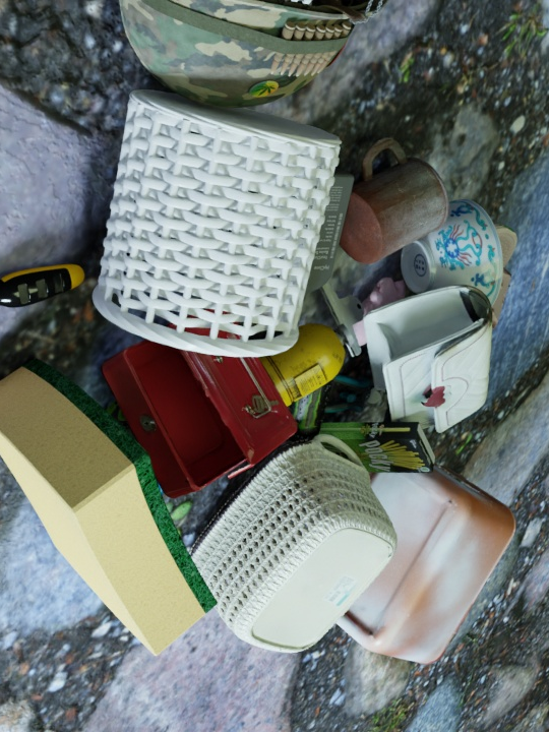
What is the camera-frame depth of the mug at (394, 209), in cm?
103.7
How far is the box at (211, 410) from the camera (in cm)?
91.6
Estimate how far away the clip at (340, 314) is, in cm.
109.1
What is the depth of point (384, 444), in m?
1.155
